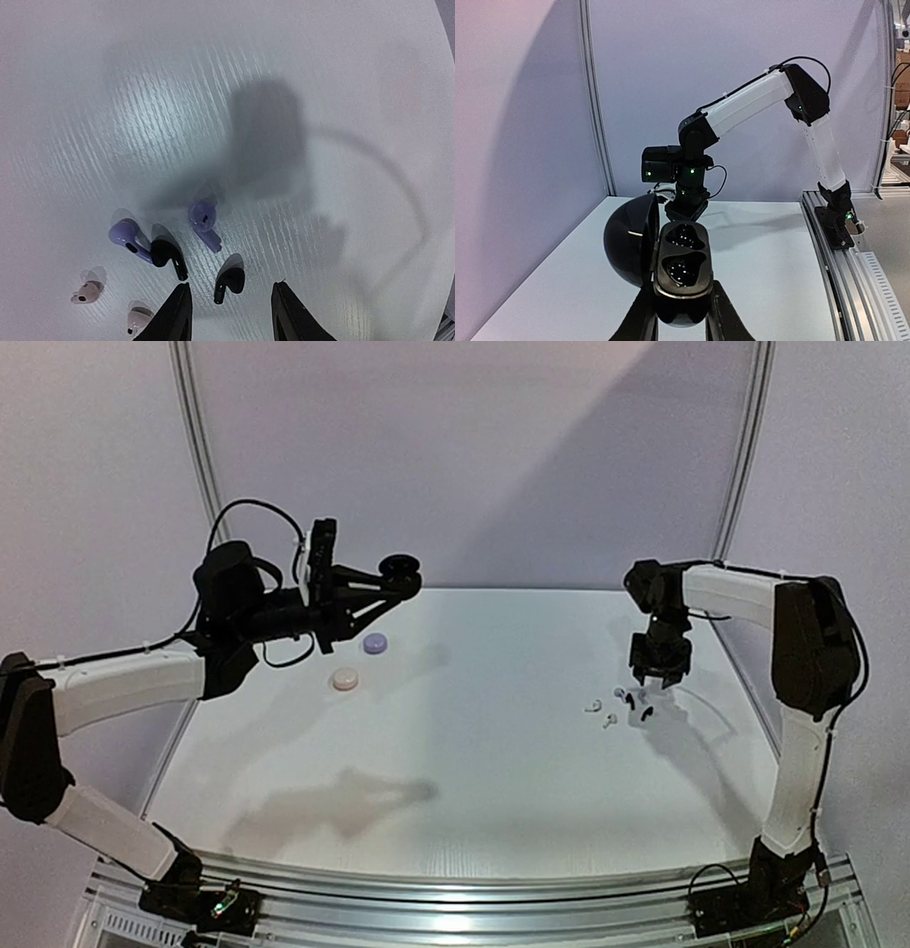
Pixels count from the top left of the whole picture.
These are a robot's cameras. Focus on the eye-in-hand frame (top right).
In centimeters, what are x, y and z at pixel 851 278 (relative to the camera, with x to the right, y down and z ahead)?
(37.7, 24.7, 40.1)

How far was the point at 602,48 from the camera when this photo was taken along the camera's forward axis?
0.761 m

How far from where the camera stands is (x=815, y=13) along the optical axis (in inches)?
22.09

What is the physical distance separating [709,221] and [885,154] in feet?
2.210

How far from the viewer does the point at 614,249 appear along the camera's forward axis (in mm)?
86

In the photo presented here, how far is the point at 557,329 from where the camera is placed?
1.192ft

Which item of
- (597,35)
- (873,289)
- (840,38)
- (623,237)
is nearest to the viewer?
(623,237)

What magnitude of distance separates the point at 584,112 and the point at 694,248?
2.672 feet

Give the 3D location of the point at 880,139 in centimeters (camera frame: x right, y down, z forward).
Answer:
(69.3, -9.5, 63.8)

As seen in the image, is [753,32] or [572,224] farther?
[572,224]

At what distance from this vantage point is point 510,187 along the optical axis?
1.596ft

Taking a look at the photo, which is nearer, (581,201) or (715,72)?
(715,72)

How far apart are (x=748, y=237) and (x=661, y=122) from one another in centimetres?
46.5

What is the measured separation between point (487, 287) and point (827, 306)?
0.724 m

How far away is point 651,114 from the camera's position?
2.669 ft

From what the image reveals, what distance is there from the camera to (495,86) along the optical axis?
427 mm

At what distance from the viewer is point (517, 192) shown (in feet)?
1.673
